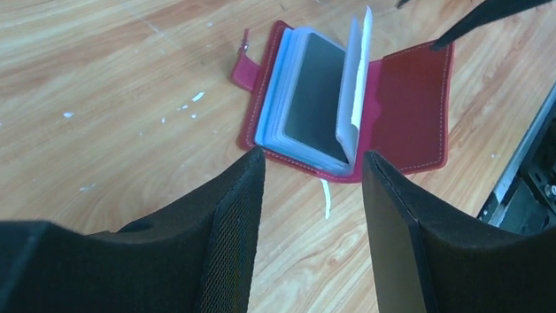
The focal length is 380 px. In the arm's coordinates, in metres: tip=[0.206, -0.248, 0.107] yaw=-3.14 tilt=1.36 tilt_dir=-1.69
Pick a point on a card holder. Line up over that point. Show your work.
Card holder: at (406, 95)
Going straight down, the gripper lands at: (231, 204)
Offset right in the image ≈ 0.095 m
Offset up in the image ≈ 0.075 m
Image right, in the arm's axes = (cos(yaw), sin(yaw)) = (cos(-3.14), sin(-3.14)) = (-1.000, -0.002)
Image up, in the arm's axes = (-sin(yaw), cos(yaw)) = (0.002, -1.000)
Move = offset right × image right + offset up × image up = 0.095 × (-1.000, -0.002) + 0.075 × (0.002, -1.000) = (-0.095, -0.075) m
New position = tip + move = (0.206, -0.248) + (-0.095, -0.075) = (0.111, -0.323) m
Length of the move = √((-0.095)² + (-0.075)²) = 0.121 m
Already lined up (within 0.02 m)? 0.121 ≥ 0.02, so no
